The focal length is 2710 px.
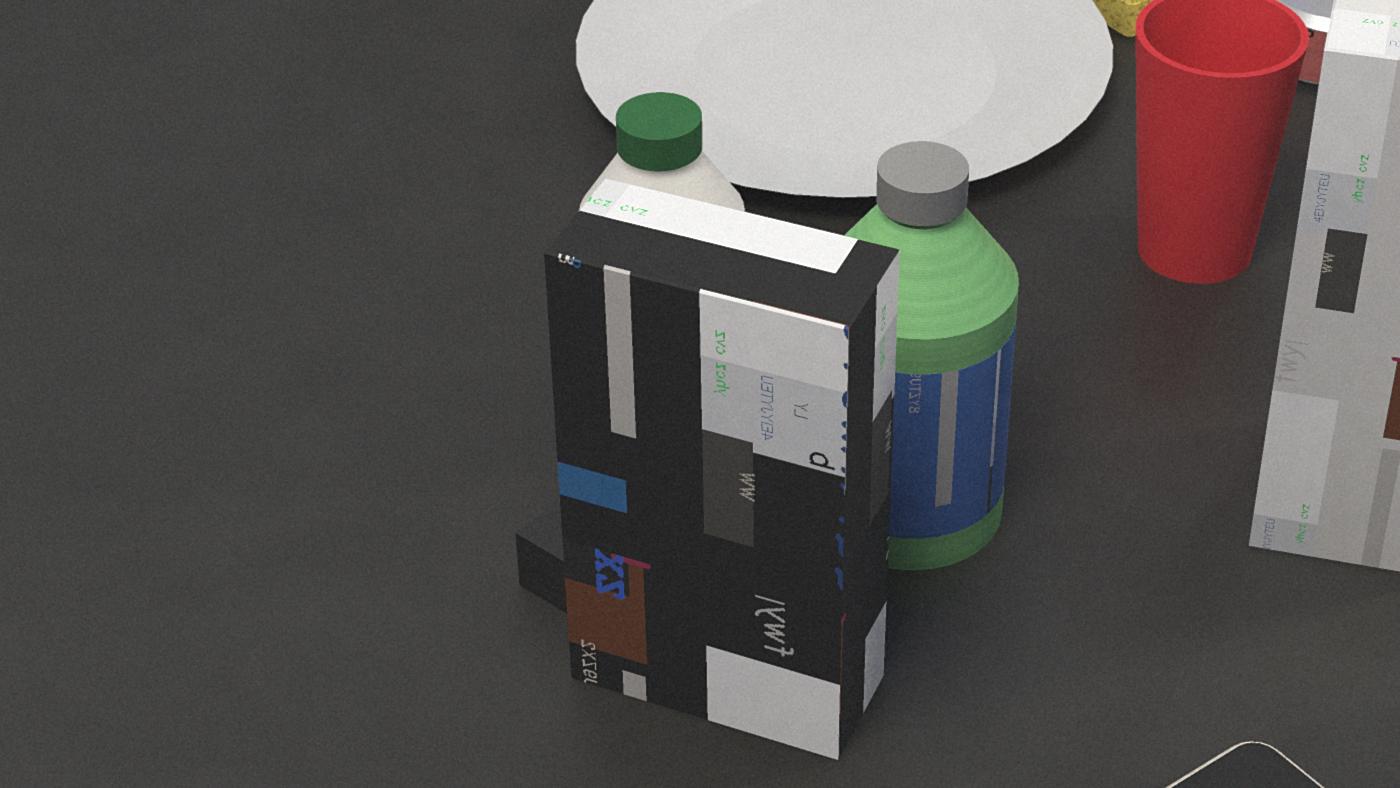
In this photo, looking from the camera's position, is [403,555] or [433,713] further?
[403,555]

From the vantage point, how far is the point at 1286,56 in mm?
1046

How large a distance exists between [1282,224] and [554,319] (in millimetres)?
410

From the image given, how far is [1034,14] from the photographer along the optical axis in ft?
3.993

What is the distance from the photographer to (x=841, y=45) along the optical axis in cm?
121.4

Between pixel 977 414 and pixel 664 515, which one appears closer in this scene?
pixel 664 515

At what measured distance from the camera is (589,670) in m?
0.908

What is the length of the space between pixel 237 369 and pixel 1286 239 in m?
0.424

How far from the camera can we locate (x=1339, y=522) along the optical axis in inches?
37.08

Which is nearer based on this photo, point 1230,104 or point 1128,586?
point 1128,586

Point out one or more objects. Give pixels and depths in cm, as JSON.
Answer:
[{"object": "plate", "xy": [853, 79], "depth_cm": 119.2}, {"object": "cup", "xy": [1210, 128], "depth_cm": 102.5}]

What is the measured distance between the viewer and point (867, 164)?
3.712 feet

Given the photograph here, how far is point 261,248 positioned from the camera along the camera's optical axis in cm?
110.8

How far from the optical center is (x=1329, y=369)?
2.962 feet

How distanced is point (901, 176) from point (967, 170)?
0.072ft

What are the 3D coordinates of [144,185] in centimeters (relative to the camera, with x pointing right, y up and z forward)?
(-23.4, 8.8, 114.5)

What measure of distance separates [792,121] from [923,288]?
0.294 metres

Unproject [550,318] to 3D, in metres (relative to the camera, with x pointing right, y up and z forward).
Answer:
(-0.045, 0.023, 0.817)
